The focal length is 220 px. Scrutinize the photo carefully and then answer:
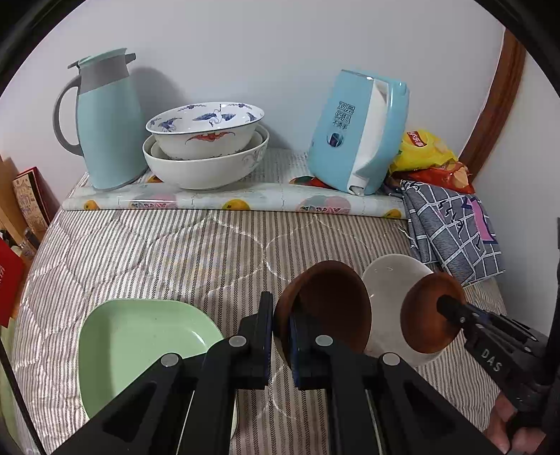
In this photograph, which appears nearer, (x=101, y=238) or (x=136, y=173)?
(x=101, y=238)

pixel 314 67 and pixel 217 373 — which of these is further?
pixel 314 67

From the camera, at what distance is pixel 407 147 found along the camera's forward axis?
14.51 inches

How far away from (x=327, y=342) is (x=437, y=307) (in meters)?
0.142

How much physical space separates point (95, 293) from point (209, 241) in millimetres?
169

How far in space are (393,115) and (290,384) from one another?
314 mm

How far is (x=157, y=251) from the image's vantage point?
0.240 meters

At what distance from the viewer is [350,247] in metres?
0.288

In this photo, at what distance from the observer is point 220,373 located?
57 millimetres

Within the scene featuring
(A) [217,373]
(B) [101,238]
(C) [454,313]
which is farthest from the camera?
(B) [101,238]

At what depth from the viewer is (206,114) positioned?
1.141 feet

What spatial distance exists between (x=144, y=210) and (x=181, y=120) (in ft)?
0.564

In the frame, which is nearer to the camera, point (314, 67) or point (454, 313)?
point (454, 313)

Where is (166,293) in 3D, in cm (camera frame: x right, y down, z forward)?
(-12.4, 7.1, 20.9)

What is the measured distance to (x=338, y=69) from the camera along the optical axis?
0.323m

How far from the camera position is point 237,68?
0.311 meters

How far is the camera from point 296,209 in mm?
303

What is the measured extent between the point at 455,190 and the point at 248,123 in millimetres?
396

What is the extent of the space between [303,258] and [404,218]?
202 mm

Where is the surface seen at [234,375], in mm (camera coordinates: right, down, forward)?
(-16, 51, 61)

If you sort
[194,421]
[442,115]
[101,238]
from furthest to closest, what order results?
[442,115], [101,238], [194,421]

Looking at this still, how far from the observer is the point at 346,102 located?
0.272 m

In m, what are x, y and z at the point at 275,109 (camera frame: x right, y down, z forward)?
(-0.009, -0.230, 0.381)
